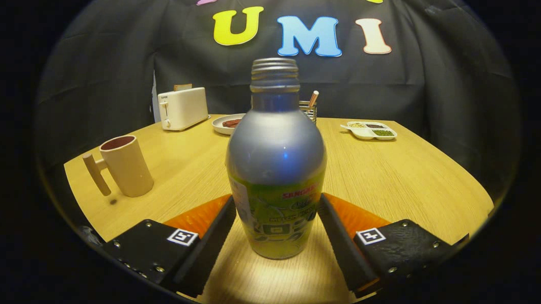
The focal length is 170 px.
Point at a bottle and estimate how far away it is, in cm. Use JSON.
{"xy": [276, 157], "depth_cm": 8.4}
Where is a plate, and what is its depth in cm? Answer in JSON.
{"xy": [224, 130], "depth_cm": 48.5}
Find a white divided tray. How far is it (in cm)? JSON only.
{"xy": [362, 133], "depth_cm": 45.5}
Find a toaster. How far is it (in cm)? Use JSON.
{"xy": [183, 103], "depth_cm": 54.5}
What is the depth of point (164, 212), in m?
0.168
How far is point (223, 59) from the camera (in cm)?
83.1
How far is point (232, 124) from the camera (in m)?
0.565
